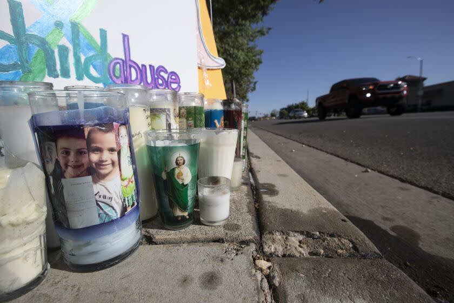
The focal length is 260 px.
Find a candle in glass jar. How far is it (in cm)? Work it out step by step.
Location: (214, 200)
Opposite edges: (214, 177), (214, 225)
Size in the image = 225 - 177 = 48 px
Physical size ≈ 7.0 cm
Distance = focal length · physical size / size in the image = 260 · 7.0 / 48 = 37.9 cm
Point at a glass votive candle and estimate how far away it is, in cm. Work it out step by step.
Location: (90, 175)
Opposite edges: (74, 92), (105, 267)
Size in the image = √((105 - 74)² + (267 - 92)²) = 178 px
Physical size ≈ 19.3 cm
Distance = focal length · physical size / size in the image = 260 · 19.3 / 178 = 28.2 cm
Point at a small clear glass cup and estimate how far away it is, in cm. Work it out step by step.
Location: (175, 173)
Opposite edges: (172, 130), (178, 228)
Size in the image = √((178 - 172)² + (228 - 130)²) = 98 px
Physical size ≈ 13.3 cm
Distance = focal length · physical size / size in the image = 260 · 13.3 / 98 = 35.3 cm
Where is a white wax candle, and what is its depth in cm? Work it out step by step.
Location: (143, 160)
Opposite edges: (137, 106), (149, 217)
Size in the image = √((149 - 137)² + (217 - 106)²) = 112 px
Physical size ≈ 15.7 cm
Distance = focal length · physical size / size in the image = 260 · 15.7 / 112 = 36.4 cm
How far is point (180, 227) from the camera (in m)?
0.362
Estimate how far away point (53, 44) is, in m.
0.388
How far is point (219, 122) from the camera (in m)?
0.475
